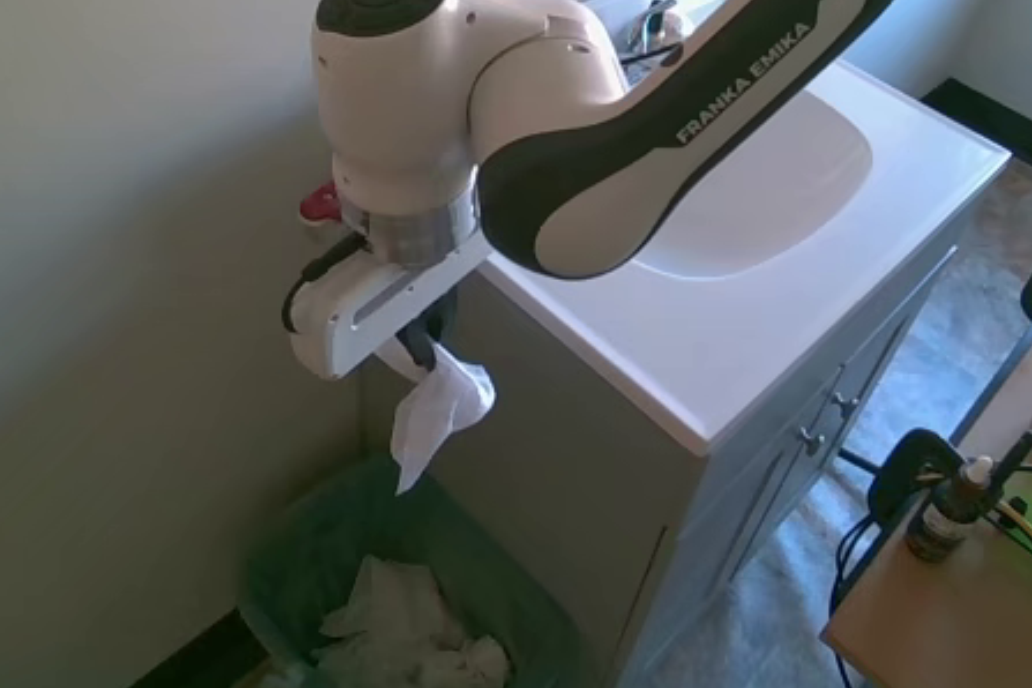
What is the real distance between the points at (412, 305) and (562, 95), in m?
0.228
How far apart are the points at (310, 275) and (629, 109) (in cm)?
23.1
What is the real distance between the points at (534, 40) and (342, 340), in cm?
23.5
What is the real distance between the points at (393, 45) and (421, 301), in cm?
23.0
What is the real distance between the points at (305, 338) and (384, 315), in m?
0.056
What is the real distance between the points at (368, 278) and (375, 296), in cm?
2.5
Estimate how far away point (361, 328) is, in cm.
60.5
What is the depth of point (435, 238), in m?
0.572
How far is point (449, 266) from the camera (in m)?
0.651
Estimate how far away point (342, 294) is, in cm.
57.0
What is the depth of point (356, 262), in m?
0.585
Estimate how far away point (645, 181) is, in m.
0.462
